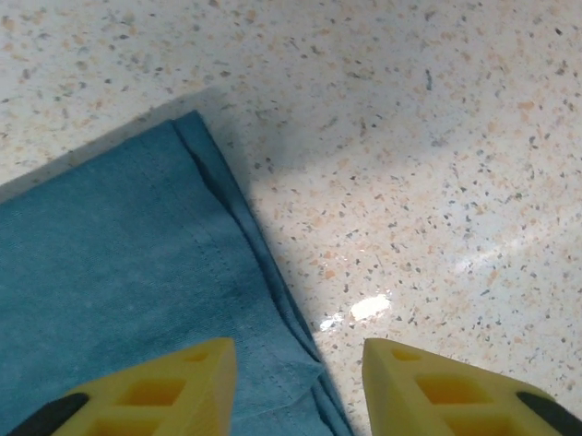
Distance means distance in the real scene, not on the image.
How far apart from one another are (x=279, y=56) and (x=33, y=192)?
0.105 meters

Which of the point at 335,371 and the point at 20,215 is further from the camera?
the point at 335,371

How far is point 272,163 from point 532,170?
0.114m

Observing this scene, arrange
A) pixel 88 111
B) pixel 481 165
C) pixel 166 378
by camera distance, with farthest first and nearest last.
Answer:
1. pixel 481 165
2. pixel 88 111
3. pixel 166 378

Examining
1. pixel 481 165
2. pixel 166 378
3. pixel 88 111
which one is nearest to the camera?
pixel 166 378

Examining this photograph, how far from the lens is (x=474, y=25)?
14.2cm

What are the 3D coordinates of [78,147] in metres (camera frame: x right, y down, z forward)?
(-0.079, -0.026, 0.134)

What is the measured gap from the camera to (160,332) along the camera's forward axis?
0.149 meters

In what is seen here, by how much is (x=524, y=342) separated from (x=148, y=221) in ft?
0.596

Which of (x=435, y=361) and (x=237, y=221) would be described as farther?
(x=237, y=221)

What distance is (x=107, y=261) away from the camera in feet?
0.466

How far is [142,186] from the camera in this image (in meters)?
0.138

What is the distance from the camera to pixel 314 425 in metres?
0.165

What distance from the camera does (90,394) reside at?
0.064m

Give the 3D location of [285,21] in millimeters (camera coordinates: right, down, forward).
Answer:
(-2, -73, 134)

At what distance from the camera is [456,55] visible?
0.470ft

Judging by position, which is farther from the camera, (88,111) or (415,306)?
(415,306)

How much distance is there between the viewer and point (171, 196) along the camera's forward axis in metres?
0.141

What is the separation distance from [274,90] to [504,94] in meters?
0.096

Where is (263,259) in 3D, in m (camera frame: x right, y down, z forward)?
(-0.011, 0.017, 0.149)

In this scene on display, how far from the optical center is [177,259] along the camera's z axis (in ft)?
0.476

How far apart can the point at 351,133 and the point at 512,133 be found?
0.070 m

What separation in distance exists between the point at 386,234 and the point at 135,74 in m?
0.116
